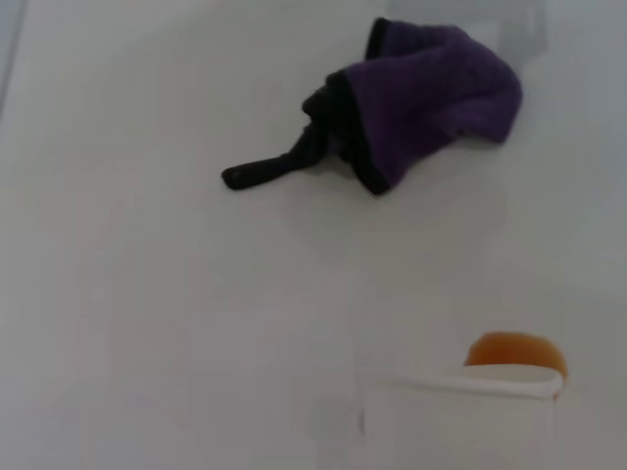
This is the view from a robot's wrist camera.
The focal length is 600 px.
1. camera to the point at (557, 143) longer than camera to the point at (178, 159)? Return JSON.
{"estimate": false}
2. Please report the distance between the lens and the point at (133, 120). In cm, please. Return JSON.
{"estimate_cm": 43.5}
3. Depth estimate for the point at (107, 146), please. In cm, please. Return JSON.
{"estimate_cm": 43.2}
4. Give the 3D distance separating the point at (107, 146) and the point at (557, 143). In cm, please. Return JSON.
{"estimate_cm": 30.1}
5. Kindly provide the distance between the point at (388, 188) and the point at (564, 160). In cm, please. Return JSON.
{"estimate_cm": 8.5}
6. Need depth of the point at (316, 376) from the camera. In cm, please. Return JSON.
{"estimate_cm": 28.2}
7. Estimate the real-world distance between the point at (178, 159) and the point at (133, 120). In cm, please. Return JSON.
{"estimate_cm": 6.5}
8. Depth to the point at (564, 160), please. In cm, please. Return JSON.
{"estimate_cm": 28.6}
